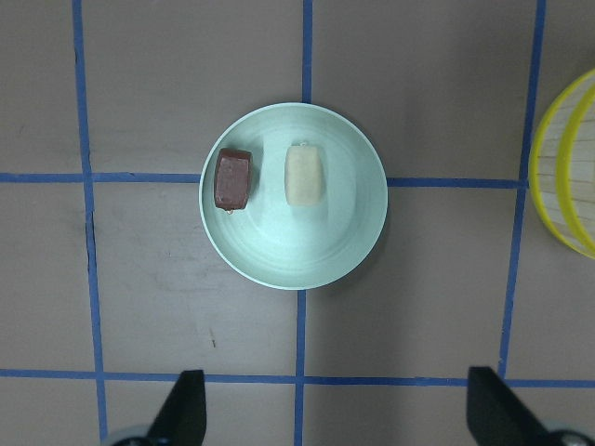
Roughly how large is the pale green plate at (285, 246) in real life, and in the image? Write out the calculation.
Actual size ≈ 20.0 cm
Edge pixels: (199, 196), (387, 196)
Size in the image = 387 − 199 = 188 px
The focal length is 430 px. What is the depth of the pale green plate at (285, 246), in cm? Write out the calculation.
Distance from the camera = focal length × actual size / size in the image = 430 × 20.0 / 188 = 45.7 cm
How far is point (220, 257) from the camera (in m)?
0.492
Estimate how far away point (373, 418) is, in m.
0.524
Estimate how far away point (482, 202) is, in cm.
47.8
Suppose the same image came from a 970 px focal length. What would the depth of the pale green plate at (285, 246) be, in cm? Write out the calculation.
Distance from the camera = focal length × actual size / size in the image = 970 × 20.0 / 188 = 103.2 cm
